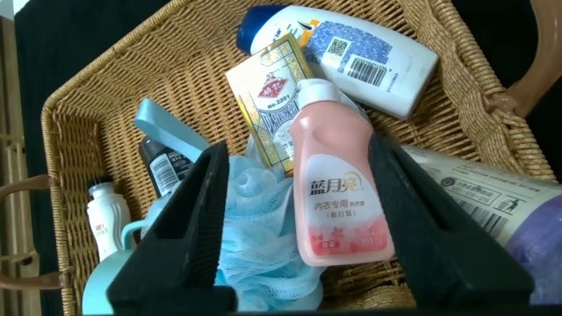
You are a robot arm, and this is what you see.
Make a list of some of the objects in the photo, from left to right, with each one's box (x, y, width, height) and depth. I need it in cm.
1. wicker basket: [42, 0, 512, 315], 32.8 cm
2. small white bottle: [87, 176, 44, 86], 31.0 cm
3. black bottle: [139, 136, 54, 62], 26.3 cm
4. white lotion bottle: [237, 5, 201, 114], 20.7 cm
5. pink detergent bottle: [290, 79, 104, 187], 15.2 cm

